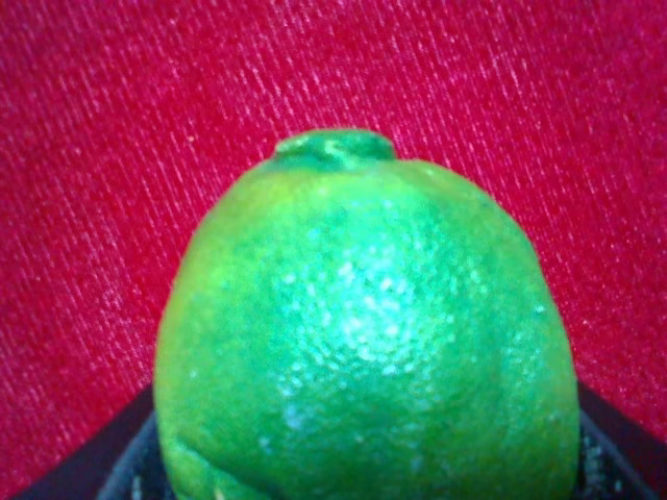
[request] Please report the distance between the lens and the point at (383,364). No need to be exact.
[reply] 0.08 metres from the camera.
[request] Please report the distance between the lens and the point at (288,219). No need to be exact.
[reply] 0.08 metres from the camera.
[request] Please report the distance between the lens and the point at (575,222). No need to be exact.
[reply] 0.13 metres from the camera.
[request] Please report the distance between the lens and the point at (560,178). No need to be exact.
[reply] 0.13 metres from the camera.
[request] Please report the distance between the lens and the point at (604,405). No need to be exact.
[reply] 0.10 metres from the camera.
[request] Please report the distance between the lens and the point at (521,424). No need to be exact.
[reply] 0.08 metres from the camera.
